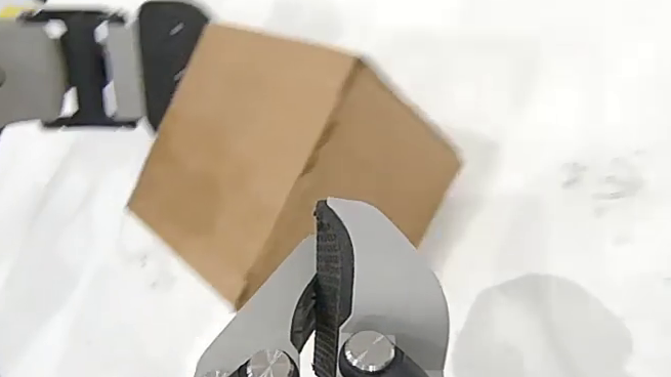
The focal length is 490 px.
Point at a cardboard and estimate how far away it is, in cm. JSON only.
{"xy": [270, 127], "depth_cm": 15.5}
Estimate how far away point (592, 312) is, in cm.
15.4
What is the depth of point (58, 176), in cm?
41.0
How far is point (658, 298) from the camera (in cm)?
14.4
